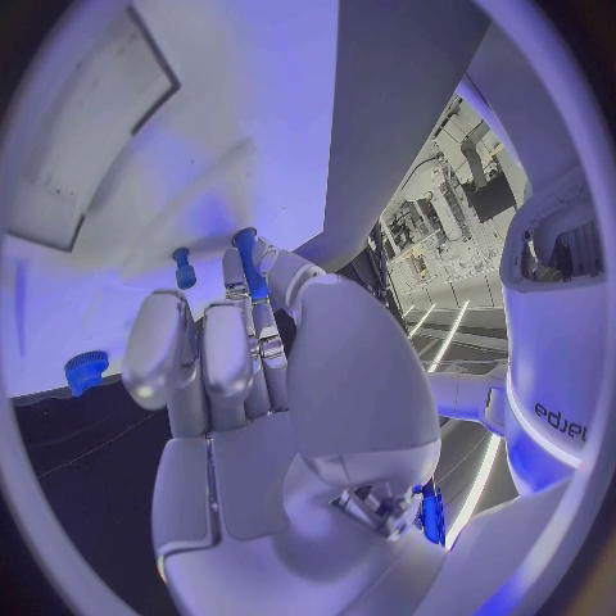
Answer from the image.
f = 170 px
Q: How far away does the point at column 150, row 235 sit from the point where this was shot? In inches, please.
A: 2.8 in
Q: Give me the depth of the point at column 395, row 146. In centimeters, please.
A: 13.6 cm
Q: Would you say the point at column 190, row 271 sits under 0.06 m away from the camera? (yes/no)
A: No
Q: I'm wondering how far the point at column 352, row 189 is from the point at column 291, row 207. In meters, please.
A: 0.080 m
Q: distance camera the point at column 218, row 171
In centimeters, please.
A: 7.3 cm
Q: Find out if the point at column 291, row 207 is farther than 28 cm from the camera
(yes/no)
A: No
